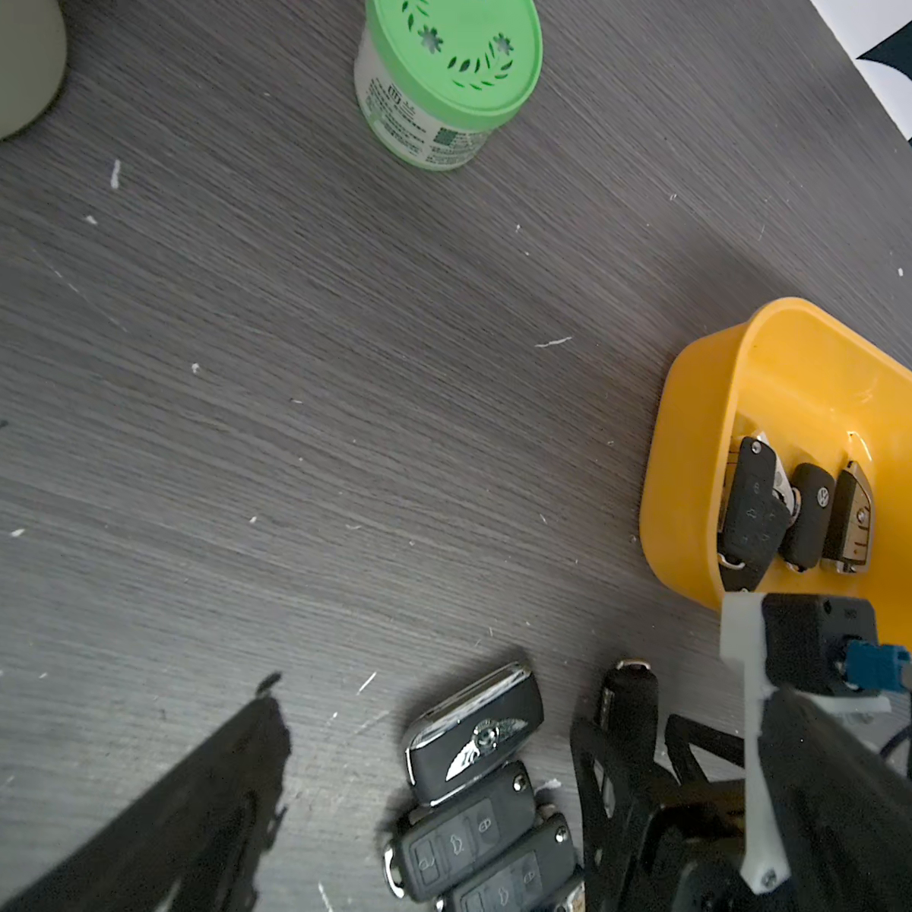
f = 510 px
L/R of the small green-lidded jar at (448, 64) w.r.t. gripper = left
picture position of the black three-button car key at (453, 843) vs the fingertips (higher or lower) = lower
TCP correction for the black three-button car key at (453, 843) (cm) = 2.8 to the left, 15.5 down
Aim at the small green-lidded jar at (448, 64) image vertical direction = up
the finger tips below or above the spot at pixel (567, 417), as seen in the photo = below
